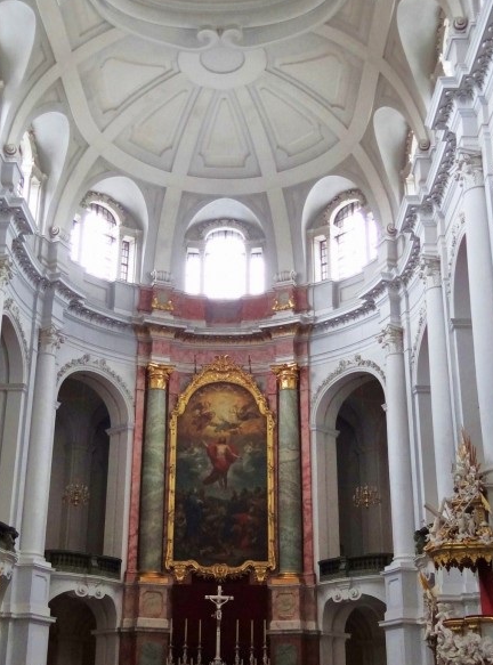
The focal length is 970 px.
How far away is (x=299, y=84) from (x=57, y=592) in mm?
15314

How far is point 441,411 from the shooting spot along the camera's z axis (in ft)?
66.3

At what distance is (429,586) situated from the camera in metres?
19.7

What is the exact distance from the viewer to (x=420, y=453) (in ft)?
77.2

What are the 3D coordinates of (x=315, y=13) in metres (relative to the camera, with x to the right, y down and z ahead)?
(1.74, -8.09, 24.90)

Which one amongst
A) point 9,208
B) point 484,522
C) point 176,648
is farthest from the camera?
point 176,648

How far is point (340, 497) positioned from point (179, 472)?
573cm

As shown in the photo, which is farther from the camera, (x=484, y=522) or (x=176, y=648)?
(x=176, y=648)

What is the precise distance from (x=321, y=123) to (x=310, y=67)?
1847mm

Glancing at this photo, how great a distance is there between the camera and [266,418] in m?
28.6

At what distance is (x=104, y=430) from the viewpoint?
99.1ft

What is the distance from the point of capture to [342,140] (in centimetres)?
2820

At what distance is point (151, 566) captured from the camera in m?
26.5

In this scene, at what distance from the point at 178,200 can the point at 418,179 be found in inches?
374

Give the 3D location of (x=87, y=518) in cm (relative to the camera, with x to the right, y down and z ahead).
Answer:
(-496, 579, 3001)

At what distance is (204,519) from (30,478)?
18.3ft

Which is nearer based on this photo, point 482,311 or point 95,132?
point 482,311

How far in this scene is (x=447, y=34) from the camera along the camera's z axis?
67.6ft

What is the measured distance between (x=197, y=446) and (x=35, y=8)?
12.8 m

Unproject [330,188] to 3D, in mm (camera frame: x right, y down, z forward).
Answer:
(2557, -4395, 30000)

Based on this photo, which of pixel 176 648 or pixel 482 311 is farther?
pixel 176 648

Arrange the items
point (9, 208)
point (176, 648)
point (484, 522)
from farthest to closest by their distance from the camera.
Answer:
1. point (176, 648)
2. point (9, 208)
3. point (484, 522)

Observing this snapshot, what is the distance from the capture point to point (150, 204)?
30284mm
